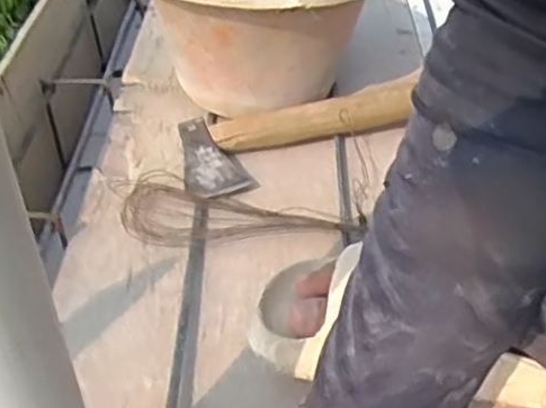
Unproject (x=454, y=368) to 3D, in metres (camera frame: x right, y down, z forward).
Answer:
(0.076, 0.069, 0.311)

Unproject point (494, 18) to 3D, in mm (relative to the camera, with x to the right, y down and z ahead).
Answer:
(88, -74, 287)

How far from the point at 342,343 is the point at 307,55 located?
431 mm

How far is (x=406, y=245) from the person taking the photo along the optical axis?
0.314 m

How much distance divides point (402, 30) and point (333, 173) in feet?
0.998

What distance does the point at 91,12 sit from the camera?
0.962m

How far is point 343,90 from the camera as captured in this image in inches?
32.17

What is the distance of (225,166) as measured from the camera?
699 mm

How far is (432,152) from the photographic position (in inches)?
12.18

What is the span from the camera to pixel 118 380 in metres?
0.544

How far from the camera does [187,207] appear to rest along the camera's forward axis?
65.9 centimetres

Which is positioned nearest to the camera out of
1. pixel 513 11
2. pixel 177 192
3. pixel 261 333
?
pixel 513 11

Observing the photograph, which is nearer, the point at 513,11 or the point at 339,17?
the point at 513,11

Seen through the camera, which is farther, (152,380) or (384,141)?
(384,141)

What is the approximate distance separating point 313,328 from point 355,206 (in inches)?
7.46

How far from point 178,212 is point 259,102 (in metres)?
0.156

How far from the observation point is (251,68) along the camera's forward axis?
0.710 metres

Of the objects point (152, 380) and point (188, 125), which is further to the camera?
point (188, 125)

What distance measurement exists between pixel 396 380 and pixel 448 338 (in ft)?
0.090

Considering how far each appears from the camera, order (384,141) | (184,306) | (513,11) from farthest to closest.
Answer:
(384,141) → (184,306) → (513,11)

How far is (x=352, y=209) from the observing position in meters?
0.663

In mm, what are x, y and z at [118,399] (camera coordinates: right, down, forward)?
(-102, 132, 528)

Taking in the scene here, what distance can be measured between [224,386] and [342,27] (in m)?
0.354
